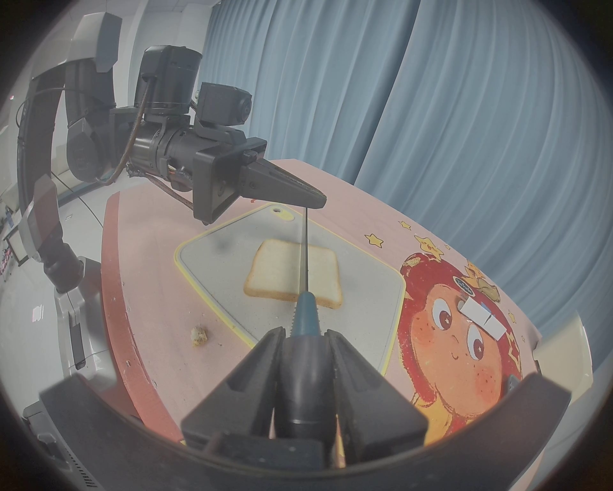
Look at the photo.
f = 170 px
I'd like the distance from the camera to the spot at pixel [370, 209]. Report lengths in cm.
Around 38.4 centimeters.

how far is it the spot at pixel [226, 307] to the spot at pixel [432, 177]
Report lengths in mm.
Around 1001 millimeters.

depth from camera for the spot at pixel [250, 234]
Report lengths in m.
Around 0.219 meters.

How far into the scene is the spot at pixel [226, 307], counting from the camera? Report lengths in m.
Around 0.139 meters.

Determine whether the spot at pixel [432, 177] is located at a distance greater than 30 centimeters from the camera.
Yes.

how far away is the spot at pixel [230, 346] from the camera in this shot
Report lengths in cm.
Around 11.7 centimeters.

